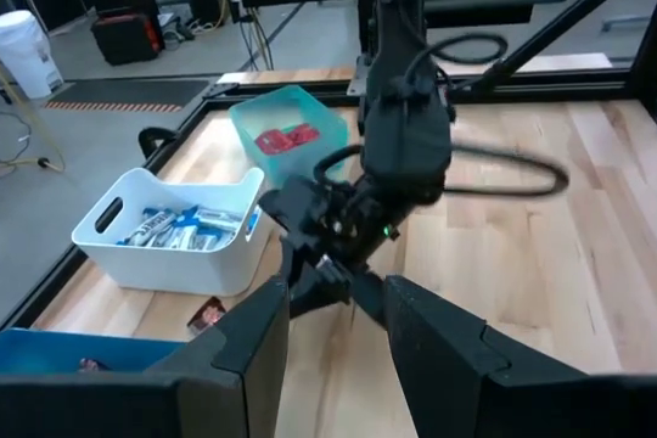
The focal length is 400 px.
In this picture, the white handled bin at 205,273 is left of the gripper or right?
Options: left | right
left
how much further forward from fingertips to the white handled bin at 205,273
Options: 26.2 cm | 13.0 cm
26.2 cm
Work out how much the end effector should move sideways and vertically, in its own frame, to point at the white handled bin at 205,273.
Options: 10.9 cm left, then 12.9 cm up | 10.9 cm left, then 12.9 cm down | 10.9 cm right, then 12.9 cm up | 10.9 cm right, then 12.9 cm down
10.9 cm left, then 12.9 cm down
